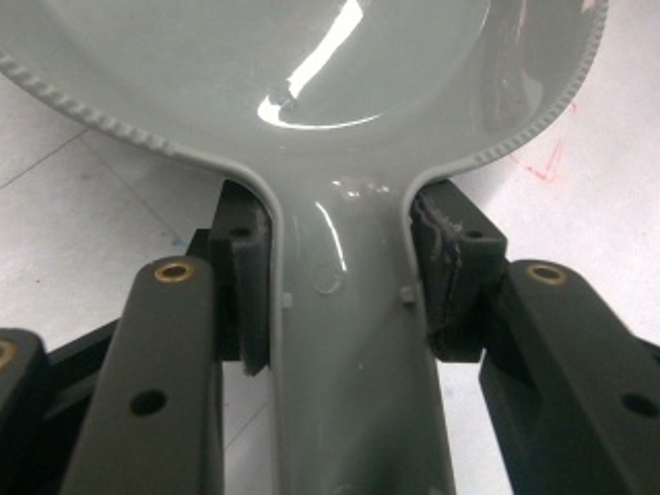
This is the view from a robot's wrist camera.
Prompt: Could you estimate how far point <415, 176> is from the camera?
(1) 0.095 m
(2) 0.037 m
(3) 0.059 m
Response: 1

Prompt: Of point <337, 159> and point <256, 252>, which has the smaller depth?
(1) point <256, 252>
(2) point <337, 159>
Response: 1

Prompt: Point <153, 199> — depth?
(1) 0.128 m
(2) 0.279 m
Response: 1

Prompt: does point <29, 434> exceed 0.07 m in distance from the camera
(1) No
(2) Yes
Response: 1

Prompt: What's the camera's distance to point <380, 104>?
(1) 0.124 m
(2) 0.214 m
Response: 1

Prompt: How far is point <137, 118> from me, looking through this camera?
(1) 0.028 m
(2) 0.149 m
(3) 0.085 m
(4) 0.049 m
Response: 3

